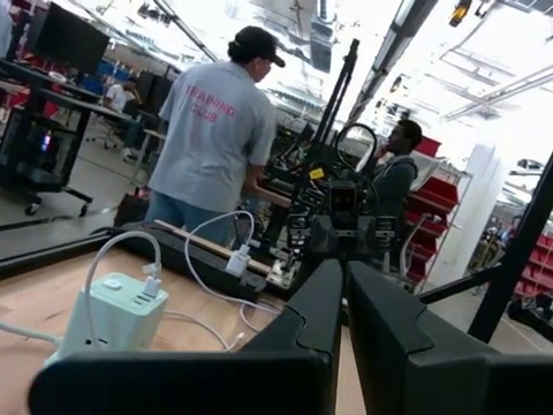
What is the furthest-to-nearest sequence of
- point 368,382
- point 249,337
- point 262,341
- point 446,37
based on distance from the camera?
point 446,37 > point 249,337 > point 368,382 > point 262,341

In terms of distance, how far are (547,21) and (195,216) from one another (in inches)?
119.43

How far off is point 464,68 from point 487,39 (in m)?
0.555

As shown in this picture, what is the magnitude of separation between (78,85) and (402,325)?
13.087ft

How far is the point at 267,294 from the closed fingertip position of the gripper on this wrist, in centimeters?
64.8

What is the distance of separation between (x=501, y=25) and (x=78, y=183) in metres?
4.226

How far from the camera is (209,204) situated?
1479 mm

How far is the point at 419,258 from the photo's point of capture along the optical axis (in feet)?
11.014

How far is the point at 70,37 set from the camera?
3050 millimetres

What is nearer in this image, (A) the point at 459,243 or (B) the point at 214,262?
(B) the point at 214,262

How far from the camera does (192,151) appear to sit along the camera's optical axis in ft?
4.820

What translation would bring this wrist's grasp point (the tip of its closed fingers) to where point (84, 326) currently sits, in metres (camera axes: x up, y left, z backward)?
(-0.090, 0.195, -0.249)

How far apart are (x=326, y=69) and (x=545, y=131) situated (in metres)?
2.610

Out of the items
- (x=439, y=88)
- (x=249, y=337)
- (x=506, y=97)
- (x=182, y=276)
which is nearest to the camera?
(x=249, y=337)

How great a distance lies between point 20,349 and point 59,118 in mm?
3592

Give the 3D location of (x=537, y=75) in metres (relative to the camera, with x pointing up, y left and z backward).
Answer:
(1.227, -2.416, -3.232)

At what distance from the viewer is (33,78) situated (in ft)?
10.132

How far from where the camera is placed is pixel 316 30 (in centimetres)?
417.8

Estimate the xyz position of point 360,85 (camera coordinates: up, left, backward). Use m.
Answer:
(1.407, -0.969, -4.254)

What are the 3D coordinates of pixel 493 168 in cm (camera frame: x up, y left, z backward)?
(42.5, -237.7, -387.5)

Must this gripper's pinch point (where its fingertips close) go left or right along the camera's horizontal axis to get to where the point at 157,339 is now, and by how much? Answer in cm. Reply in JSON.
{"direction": "left", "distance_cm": 16.5}

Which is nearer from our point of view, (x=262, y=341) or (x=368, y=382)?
(x=262, y=341)

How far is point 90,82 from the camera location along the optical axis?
3761mm

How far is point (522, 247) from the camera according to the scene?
2.146 feet

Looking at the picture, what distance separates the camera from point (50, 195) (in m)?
3.409

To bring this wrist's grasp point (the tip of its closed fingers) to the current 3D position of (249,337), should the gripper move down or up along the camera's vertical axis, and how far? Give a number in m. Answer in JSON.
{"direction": "down", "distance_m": 0.171}

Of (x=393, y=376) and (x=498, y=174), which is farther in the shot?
(x=498, y=174)
